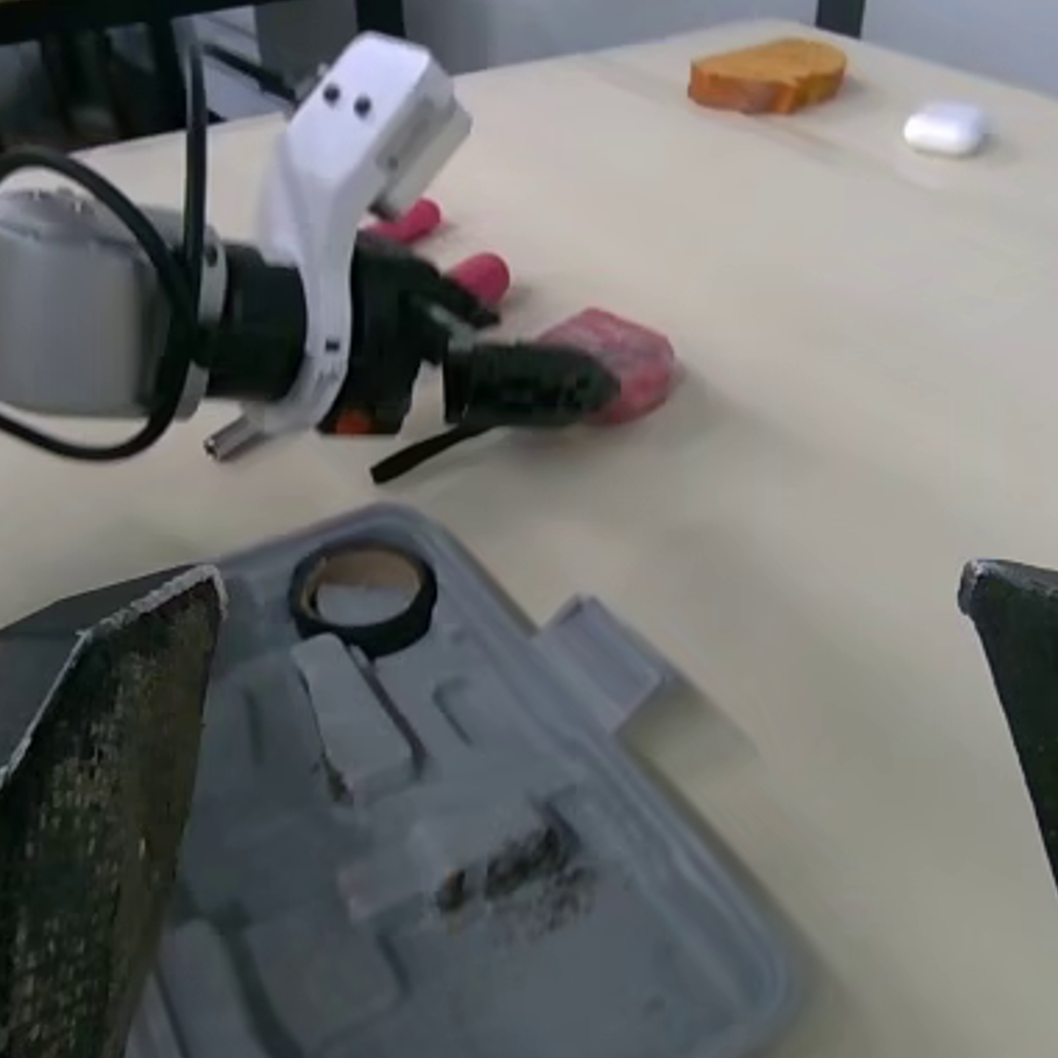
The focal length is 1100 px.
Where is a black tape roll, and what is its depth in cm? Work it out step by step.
Location: (354, 561)
Edge pixels: (293, 574), (432, 614)
Apparent size = √((432 − 293)² + (614 − 574)²) = 145 px
Real size ≈ 4.6 cm
Distance from the camera = focal length × real size / apparent size = 1100 × 4.6 / 145 = 34.9 cm
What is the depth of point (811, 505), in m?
0.390
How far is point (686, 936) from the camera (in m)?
0.245
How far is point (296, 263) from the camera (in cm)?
33.7
